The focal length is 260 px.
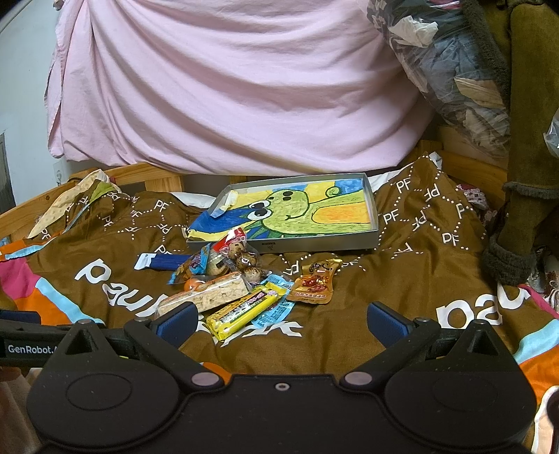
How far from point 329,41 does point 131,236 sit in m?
0.69

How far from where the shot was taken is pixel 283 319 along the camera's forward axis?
1.115 feet

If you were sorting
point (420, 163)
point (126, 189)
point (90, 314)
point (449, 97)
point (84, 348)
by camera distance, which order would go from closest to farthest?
point (84, 348) → point (90, 314) → point (449, 97) → point (420, 163) → point (126, 189)

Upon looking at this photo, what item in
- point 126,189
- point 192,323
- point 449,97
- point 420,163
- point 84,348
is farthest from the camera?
point 126,189

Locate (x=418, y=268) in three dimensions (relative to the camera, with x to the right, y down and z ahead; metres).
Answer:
(0.195, 0.040, 0.342)

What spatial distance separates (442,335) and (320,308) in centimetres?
25.9

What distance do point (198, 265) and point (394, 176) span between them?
43.9 cm

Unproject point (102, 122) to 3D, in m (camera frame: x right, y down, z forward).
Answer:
(-0.572, -0.378, 0.615)

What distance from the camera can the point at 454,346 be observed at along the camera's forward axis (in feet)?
0.21

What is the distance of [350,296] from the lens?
0.34 metres

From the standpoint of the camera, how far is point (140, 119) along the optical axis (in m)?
0.60

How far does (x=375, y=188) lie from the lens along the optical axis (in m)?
0.58

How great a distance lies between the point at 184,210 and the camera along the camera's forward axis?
0.63m

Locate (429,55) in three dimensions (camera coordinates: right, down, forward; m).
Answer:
(0.280, -0.357, 0.343)

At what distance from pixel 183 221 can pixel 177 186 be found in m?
0.16

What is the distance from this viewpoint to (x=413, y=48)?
1.218 ft

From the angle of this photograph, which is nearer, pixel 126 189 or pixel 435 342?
pixel 435 342

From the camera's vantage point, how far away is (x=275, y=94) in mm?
589

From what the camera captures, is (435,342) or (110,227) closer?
(435,342)

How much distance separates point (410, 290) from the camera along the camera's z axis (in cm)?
31.4

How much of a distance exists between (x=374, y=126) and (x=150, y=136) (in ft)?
1.99

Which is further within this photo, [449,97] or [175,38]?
[175,38]

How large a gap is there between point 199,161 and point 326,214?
0.35 m
